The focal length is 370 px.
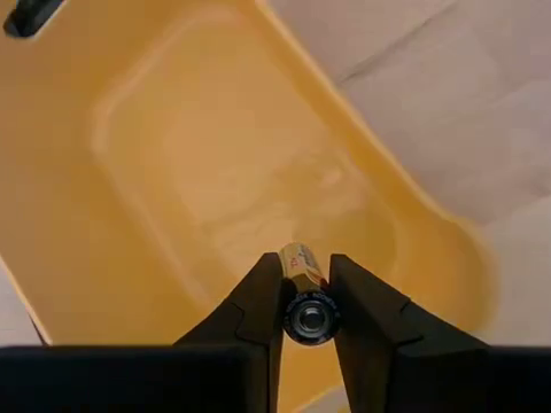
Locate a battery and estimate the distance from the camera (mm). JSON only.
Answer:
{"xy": [310, 312], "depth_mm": 88}

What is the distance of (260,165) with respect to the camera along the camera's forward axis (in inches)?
7.40

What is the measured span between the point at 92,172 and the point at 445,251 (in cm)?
18.5

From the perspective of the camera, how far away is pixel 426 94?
0.17 m

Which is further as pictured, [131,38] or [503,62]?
[131,38]

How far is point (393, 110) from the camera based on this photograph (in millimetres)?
170

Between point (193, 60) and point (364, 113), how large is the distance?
0.305 ft

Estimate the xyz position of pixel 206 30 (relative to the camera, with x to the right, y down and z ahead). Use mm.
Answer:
(-36, -91, 191)

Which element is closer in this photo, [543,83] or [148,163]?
[543,83]

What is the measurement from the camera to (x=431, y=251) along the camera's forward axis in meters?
0.17

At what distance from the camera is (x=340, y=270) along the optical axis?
93 millimetres

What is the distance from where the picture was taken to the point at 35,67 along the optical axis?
167 mm

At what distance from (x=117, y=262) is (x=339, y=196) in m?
0.11

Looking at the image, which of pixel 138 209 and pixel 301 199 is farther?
pixel 138 209

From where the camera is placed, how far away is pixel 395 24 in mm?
168

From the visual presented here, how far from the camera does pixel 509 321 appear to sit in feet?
0.52

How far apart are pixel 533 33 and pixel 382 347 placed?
15.7cm

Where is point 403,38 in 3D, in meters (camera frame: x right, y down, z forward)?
(0.058, -0.076, 0.167)
